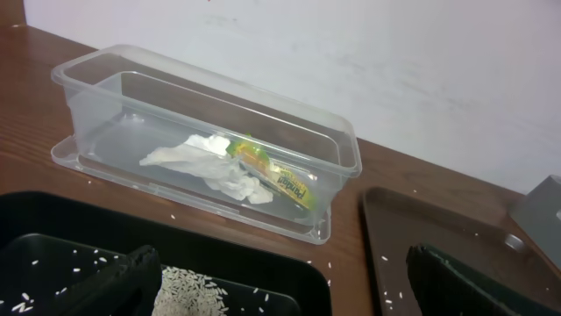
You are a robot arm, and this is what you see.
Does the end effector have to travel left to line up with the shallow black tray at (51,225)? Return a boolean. True
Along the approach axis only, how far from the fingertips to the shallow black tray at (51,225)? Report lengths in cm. 11.8 centimeters.
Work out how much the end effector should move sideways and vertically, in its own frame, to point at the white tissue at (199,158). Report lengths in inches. Left by 3.4 inches / down by 2.4 inches.
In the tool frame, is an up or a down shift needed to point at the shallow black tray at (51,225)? Down.
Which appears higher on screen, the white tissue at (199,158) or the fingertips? The white tissue at (199,158).
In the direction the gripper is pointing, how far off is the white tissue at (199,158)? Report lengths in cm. 20.0 centimeters.
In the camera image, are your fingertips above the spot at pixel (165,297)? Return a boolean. True.
